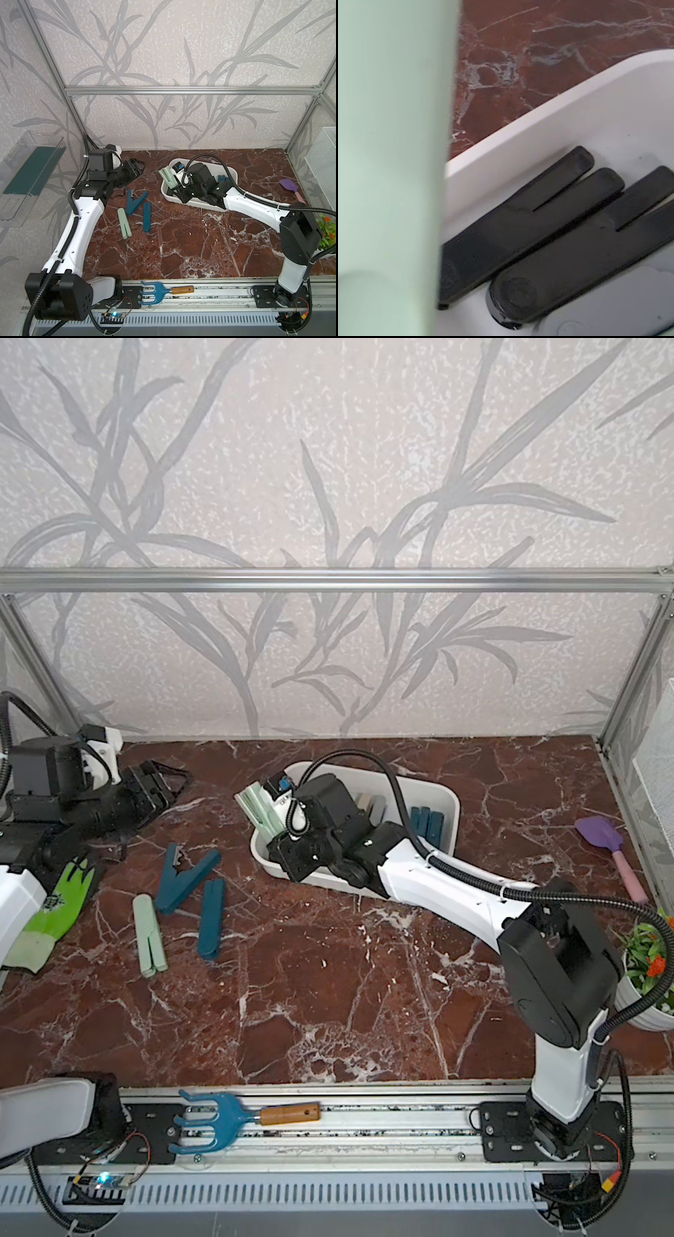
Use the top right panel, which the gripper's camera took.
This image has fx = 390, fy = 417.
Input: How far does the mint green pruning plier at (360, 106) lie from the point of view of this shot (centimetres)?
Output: Approx. 4.6 cm
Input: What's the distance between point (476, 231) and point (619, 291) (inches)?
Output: Approx. 3.2 in
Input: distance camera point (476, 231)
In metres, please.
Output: Approx. 0.255 m
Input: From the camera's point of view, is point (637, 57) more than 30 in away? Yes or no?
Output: No
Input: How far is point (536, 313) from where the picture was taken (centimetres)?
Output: Approx. 24.1 cm
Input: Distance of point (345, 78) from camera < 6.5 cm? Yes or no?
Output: Yes
